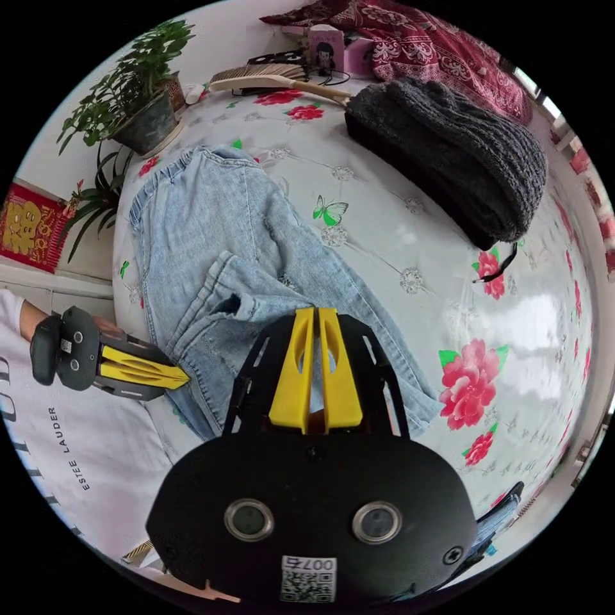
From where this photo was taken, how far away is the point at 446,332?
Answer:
21.4 cm
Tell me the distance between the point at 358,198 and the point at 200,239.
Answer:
23.6 cm
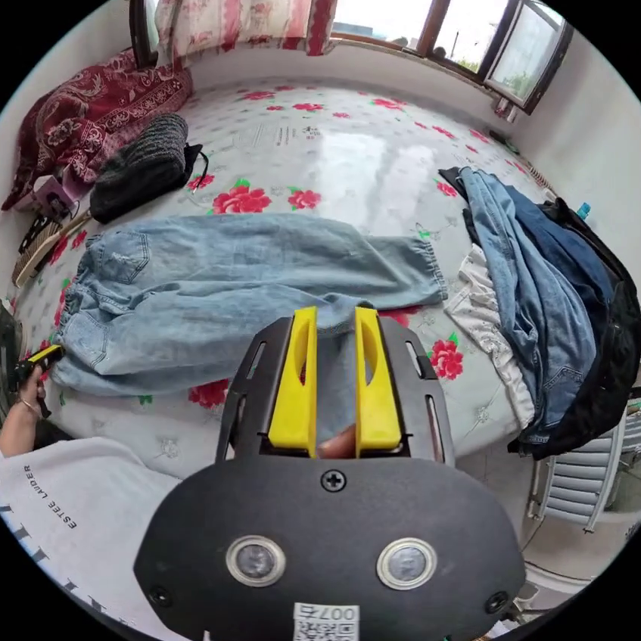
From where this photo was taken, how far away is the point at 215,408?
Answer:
31.7 cm
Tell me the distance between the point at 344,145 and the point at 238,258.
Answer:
59.0 cm
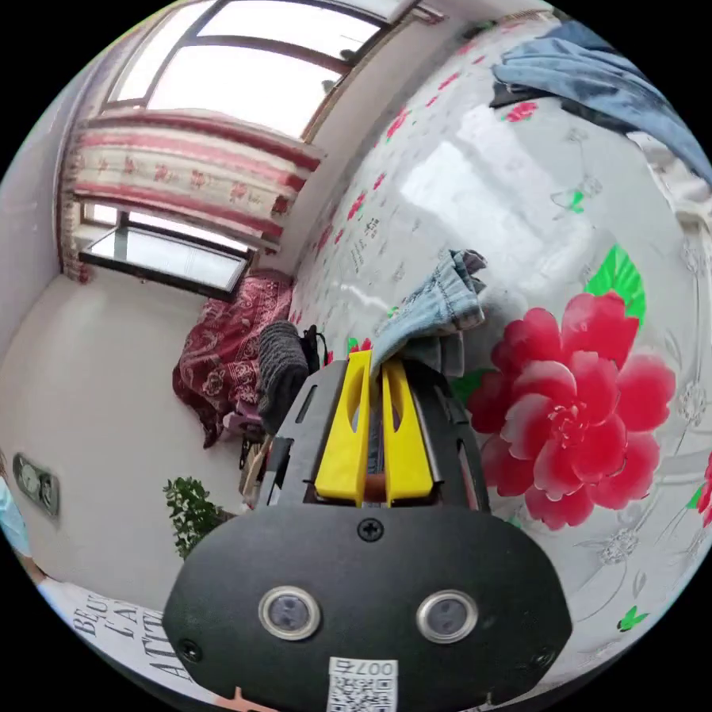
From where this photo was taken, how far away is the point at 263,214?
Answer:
135.7 cm
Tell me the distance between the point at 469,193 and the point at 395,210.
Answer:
27.8 cm
